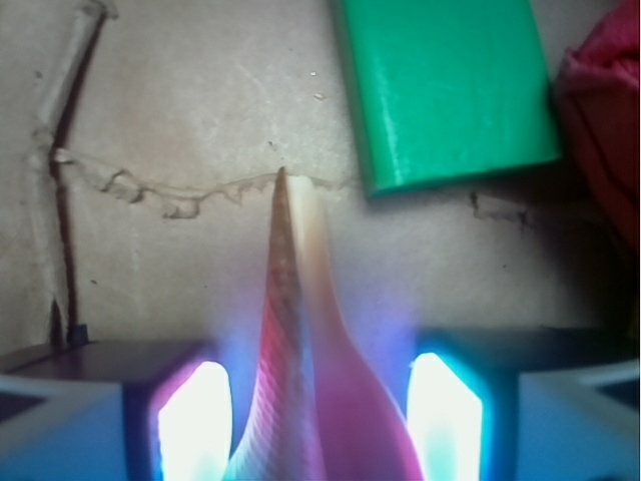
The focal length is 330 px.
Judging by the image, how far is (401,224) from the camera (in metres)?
0.06

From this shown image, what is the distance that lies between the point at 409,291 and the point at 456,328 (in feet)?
0.04

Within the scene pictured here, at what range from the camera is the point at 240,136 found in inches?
2.36

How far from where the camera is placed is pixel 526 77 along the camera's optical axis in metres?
0.05

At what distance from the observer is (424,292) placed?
0.203ft

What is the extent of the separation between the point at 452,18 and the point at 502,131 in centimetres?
2.0

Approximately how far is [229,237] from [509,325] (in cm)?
5.6

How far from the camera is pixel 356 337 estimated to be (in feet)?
0.20

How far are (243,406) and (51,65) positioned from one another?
0.07 meters

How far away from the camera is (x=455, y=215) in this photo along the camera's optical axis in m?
0.06

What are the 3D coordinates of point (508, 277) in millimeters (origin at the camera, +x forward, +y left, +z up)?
(62, -39, -6)

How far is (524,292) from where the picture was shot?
0.205 feet

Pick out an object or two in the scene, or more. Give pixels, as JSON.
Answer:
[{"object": "shell", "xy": [296, 342]}]

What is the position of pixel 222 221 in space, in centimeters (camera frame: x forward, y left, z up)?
(6.0, 1.5, 0.4)

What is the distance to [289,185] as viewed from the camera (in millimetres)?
60
